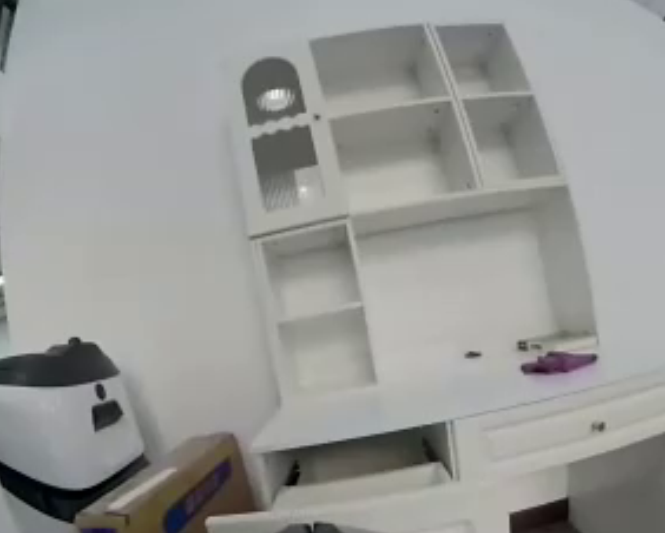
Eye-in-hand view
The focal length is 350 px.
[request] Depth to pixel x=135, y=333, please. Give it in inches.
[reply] It's about 49.0 inches away.
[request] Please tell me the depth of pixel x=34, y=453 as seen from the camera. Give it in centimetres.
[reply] It's about 63.9 centimetres away.
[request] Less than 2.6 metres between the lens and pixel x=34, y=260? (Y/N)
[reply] Y
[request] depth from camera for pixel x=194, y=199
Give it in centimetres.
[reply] It's about 130.8 centimetres away.
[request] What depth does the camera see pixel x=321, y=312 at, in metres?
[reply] Its depth is about 0.995 metres.
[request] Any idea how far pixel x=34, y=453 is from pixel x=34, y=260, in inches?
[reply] I get 42.0 inches.
